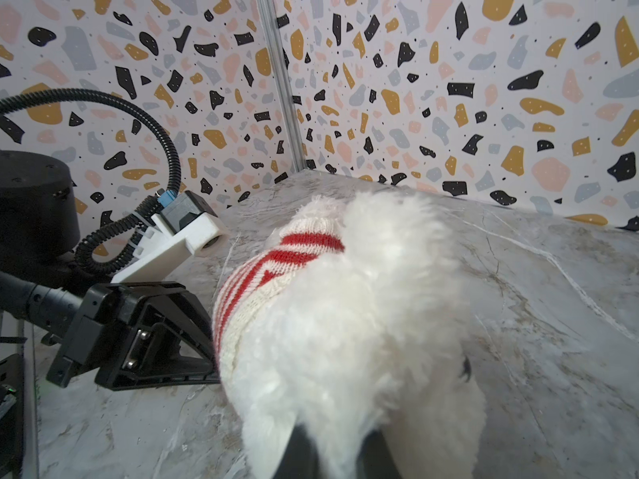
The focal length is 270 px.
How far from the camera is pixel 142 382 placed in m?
0.214

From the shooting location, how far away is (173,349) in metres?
0.240

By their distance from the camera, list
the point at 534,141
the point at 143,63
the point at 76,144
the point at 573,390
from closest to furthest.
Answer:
the point at 573,390
the point at 534,141
the point at 76,144
the point at 143,63

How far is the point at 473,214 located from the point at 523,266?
15.3 cm

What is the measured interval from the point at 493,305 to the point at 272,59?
0.824 meters

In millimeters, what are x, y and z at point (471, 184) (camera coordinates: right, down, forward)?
(337, -114, 573)

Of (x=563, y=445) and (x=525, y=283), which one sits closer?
(x=563, y=445)

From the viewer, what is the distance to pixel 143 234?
232mm

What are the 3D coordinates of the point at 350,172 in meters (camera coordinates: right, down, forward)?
(0.095, -0.191, 0.815)

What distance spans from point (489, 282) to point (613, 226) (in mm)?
281

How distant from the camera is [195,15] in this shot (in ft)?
2.173

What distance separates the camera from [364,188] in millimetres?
704

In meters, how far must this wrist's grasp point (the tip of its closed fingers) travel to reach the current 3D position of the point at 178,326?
0.167

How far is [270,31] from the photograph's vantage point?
2.500 ft

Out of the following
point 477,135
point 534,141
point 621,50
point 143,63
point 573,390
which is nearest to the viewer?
point 573,390

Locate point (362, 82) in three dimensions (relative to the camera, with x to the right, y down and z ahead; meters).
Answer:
(0.107, -0.364, 0.655)

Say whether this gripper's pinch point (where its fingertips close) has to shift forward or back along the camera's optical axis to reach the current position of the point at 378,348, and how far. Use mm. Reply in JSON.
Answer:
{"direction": "back", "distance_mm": 25}

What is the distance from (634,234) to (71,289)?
0.702m

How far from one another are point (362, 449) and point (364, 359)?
0.058 feet

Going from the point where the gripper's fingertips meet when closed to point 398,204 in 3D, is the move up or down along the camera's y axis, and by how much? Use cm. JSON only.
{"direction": "up", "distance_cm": 6.0}

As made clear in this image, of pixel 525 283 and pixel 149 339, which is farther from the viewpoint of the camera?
pixel 525 283

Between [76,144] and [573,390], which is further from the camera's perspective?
[76,144]

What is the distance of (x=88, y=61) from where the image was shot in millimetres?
568

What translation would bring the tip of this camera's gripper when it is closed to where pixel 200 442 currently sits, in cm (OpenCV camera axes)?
(-12.3, 14.1, 18.6)

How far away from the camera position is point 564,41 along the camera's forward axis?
0.383m

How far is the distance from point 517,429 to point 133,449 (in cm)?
37.2

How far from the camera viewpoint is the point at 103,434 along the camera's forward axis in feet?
1.014
